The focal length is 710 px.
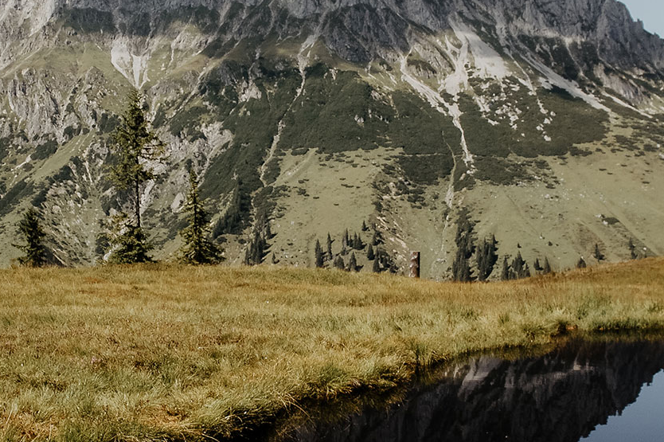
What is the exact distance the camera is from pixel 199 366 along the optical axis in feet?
75.8

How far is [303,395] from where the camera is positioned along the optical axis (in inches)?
914

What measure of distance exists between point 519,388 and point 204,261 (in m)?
54.8

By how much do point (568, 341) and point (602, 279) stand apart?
21.1 meters

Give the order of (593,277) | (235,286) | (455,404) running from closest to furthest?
1. (455,404)
2. (235,286)
3. (593,277)

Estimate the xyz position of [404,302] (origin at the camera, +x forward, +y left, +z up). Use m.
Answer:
(41.37, -3.73, -4.60)

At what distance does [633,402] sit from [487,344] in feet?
28.7

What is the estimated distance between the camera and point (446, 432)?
21625 mm

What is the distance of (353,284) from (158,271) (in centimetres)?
1326

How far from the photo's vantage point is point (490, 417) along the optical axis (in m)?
23.5

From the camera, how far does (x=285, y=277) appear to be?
48256 millimetres

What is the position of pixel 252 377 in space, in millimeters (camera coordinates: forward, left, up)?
(22804, 2700, -5062)

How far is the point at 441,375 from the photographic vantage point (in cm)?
2878

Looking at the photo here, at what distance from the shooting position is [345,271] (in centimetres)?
5331

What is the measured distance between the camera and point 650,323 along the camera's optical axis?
4132 cm

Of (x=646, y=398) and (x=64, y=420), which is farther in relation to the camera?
(x=646, y=398)

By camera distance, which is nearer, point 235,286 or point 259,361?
point 259,361

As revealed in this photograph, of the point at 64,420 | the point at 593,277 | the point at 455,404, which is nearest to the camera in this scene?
the point at 64,420

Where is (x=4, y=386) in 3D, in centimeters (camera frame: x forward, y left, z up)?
(1857, 914, -463)

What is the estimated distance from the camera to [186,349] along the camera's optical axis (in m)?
24.7

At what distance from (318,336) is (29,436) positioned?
1517cm

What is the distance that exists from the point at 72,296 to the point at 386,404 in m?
19.4
